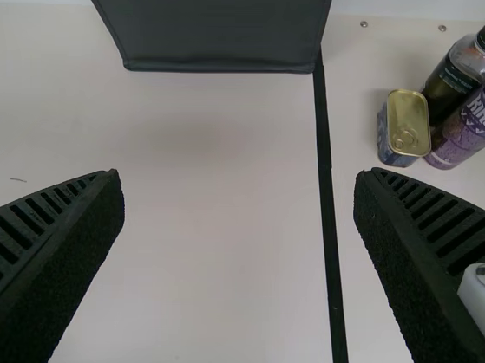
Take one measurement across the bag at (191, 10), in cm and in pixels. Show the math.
Actual span ≈ 28.7 cm
Edges: (98, 10), (328, 10)
Span in pixels = 328 − 98 = 230 px
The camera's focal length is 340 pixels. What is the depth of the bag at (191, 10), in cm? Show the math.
Depth = focal length × actual span ÷ span in pixels = 340 × 28.7 ÷ 230 = 42.4 cm
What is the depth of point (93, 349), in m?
0.366
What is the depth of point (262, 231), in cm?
42.9
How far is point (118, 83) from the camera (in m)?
0.512
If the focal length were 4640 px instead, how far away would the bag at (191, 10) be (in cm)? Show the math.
Depth = focal length × actual span ÷ span in pixels = 4640 × 28.7 ÷ 230 = 579.0 cm
